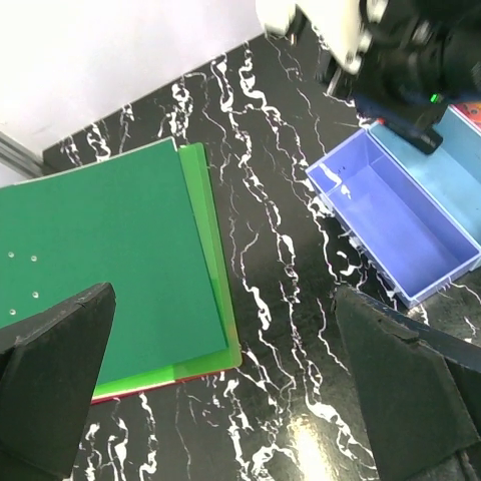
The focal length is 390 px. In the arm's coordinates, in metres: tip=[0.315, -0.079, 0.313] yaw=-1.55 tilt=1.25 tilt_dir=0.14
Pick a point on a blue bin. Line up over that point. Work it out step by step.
Blue bin: at (416, 248)
Spot straight below the gripper: (323, 358)
Offset right in the picture ~ 0.106 m
Offset up in the picture ~ 0.112 m
Picture right, in the arm's axes = (cos(yaw), sin(yaw)) = (cos(-1.55), sin(-1.55)) = (0.021, -1.000)
Picture up, in the arm's axes = (-sin(yaw), cos(yaw)) = (1.000, 0.021)
Move = offset right * picture right + offset up * picture up = 0.106 * (0.021, -1.000) + 0.112 * (1.000, 0.021) = (0.114, -0.104) m
New position = tip + move = (0.315, -0.079) + (0.114, -0.104) = (0.429, -0.183) m
Distance to move = sqrt(0.114**2 + (-0.104)**2) = 0.154 m
Already lined up (within 0.02 m)? 0.154 >= 0.02, so no
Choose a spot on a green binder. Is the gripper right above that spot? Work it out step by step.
Green binder: at (113, 220)
Spot straight below the gripper: (323, 358)
Offset right in the picture ~ -0.263 m
Offset up in the picture ~ 0.184 m
Picture right, in the arm's axes = (cos(yaw), sin(yaw)) = (cos(-1.55), sin(-1.55)) = (0.021, -1.000)
Picture up, in the arm's axes = (-sin(yaw), cos(yaw)) = (1.000, 0.021)
Move = offset right * picture right + offset up * picture up = -0.263 * (0.021, -1.000) + 0.184 * (1.000, 0.021) = (0.178, 0.267) m
New position = tip + move = (0.315, -0.079) + (0.178, 0.267) = (0.493, 0.188) m
Distance to move = sqrt(0.178**2 + 0.267**2) = 0.321 m
Lined up (within 0.02 m)? 0.321 >= 0.02, so no
